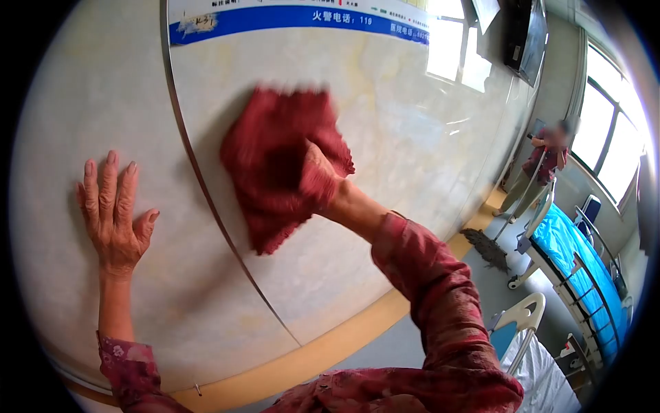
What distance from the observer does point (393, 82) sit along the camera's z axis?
275 mm

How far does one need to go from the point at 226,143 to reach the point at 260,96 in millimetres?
58

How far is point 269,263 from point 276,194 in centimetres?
18.7

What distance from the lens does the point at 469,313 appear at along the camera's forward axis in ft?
0.605

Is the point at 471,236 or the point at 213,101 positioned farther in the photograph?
the point at 471,236

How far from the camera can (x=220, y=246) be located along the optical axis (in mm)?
275

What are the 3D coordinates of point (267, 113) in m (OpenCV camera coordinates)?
(-0.062, -0.086, 0.185)

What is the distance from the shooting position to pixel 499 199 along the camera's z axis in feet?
6.659

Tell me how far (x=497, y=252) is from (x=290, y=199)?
1.936 metres

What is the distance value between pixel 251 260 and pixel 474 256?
1742 mm

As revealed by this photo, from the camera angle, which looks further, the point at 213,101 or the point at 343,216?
the point at 343,216

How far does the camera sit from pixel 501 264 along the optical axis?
4.328 feet

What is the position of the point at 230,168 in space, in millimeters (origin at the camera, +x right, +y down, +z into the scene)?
(-102, -34, 195)

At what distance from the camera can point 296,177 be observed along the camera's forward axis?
22.8cm

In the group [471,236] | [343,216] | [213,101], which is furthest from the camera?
[471,236]

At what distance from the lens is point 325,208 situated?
0.883 feet

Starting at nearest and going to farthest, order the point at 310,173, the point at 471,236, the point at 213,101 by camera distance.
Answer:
the point at 213,101 → the point at 310,173 → the point at 471,236

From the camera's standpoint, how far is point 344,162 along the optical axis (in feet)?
1.037

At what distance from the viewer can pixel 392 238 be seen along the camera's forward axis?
0.884 ft

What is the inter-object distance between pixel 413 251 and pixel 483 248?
5.665 feet

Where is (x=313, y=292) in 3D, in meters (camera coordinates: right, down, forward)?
(-0.049, 0.244, 0.539)

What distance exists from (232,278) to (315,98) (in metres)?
0.319

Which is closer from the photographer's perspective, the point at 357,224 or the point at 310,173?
the point at 310,173
